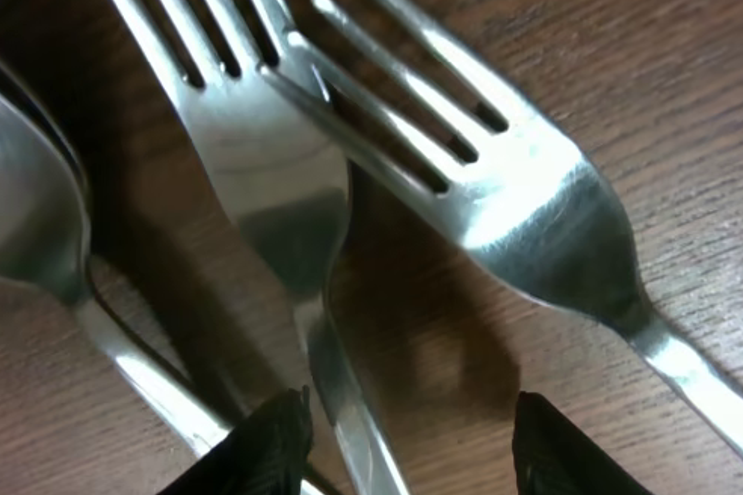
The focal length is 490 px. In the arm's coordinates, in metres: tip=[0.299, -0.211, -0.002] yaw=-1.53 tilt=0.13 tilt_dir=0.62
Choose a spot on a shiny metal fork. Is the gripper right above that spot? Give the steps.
Shiny metal fork: at (252, 177)
Going straight down, the gripper lands at: (406, 390)
Offset right in the picture ≈ -0.026 m
Offset up in the picture ≈ 0.046 m
Picture right, in the arm's axes = (cos(yaw), sin(yaw)) = (cos(-1.53), sin(-1.53)) = (0.041, -0.999)
Picture up, in the arm's axes = (-sin(yaw), cos(yaw)) = (0.999, 0.041)
Move = offset right × picture right + offset up × picture up = -0.026 × (0.041, -0.999) + 0.046 × (0.999, 0.041) = (0.045, 0.028) m
New position = tip + move = (0.299, -0.211) + (0.045, 0.028) = (0.344, -0.183) m
Distance to move = √(0.045² + 0.028²) = 0.053 m
Lined up (within 0.02 m)? 0.053 ≥ 0.02, so no
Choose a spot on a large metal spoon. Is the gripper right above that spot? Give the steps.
Large metal spoon: at (2, 192)
Going straight down, the gripper lands at: (406, 390)
Offset right in the picture ≈ -0.066 m
Offset up in the picture ≈ 0.045 m
Picture right, in the arm's axes = (cos(yaw), sin(yaw)) = (cos(-1.53), sin(-1.53)) = (0.041, -0.999)
Picture up, in the arm's axes = (-sin(yaw), cos(yaw)) = (0.999, 0.041)
Move = offset right × picture right + offset up × picture up = -0.066 × (0.041, -0.999) + 0.045 × (0.999, 0.041) = (0.042, 0.068) m
New position = tip + move = (0.299, -0.211) + (0.042, 0.068) = (0.341, -0.143) m
Distance to move = √(0.042² + 0.068²) = 0.080 m
Lined up (within 0.02 m)? 0.080 ≥ 0.02, so no
